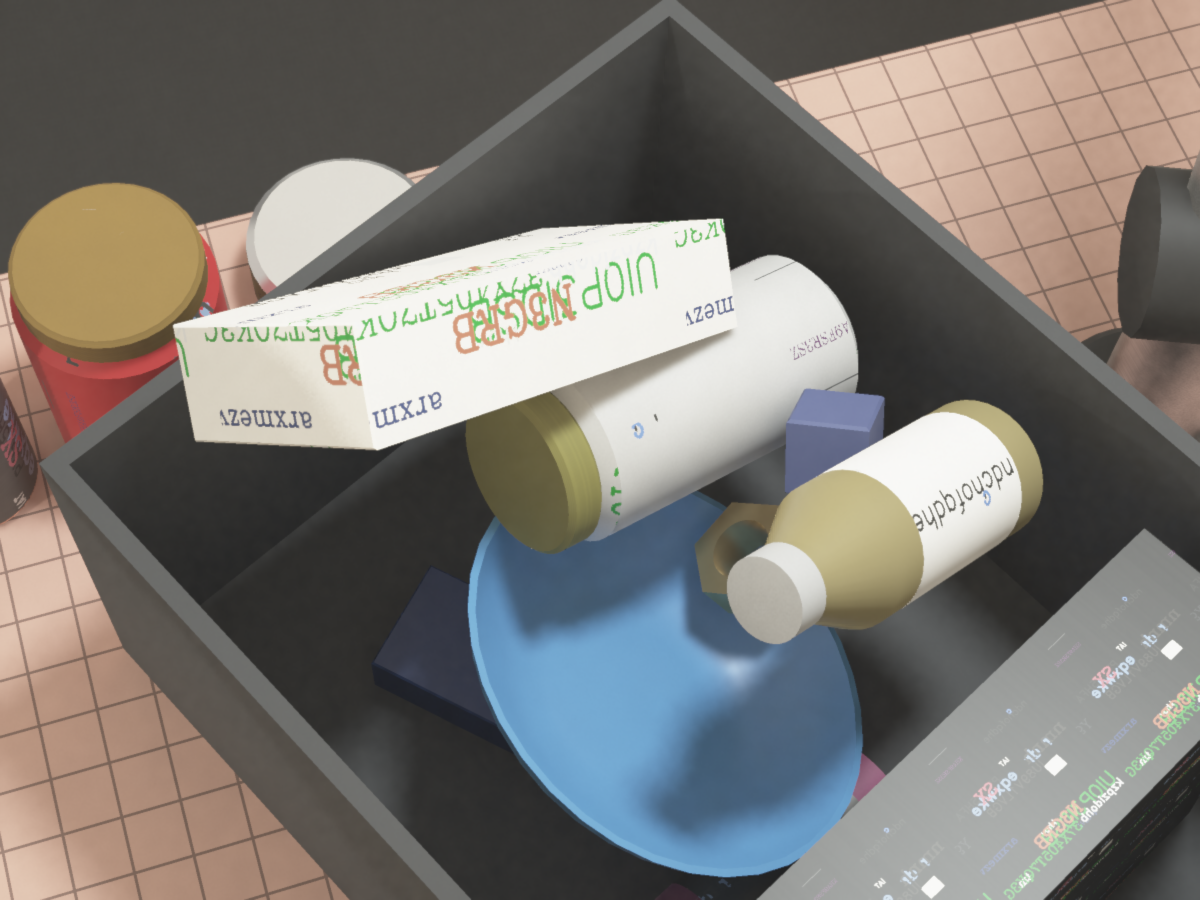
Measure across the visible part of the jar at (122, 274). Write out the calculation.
Real span ≈ 8.1 cm
Opposite edges: (24, 347), (193, 222)
Apparent span = sqrt((193 - 24)^2 + (347 - 222)^2) = 210 px
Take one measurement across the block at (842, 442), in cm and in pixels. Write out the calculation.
Real span ≈ 3.1 cm
Opposite edges: (786, 440), (873, 444)
Apparent span = sqrt((873 - 786)^2 + (444 - 440)^2) = 87 px
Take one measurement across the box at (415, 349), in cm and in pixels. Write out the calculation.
Real span ≈ 19.9 cm
Opposite edges: (189, 409), (728, 268)
Apparent span = sqrt((728 - 189)^2 + (409 - 268)^2) = 557 px
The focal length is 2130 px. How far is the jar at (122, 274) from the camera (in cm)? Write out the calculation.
Distance from the camera = focal length * real span / apparent span = 2130 * 8.1 / 210 = 82.2 cm
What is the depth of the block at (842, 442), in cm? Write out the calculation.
Distance from the camera = focal length * real span / apparent span = 2130 * 3.1 / 87 = 75.9 cm
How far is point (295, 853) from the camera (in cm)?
83.9
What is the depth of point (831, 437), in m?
0.76
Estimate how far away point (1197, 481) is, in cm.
74.4
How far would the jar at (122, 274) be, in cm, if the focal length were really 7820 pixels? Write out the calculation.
Distance from the camera = focal length * real span / apparent span = 7820 * 8.1 / 210 = 301.6 cm
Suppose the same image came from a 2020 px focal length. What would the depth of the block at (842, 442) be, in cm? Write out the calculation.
Distance from the camera = focal length * real span / apparent span = 2020 * 3.1 / 87 = 72.0 cm
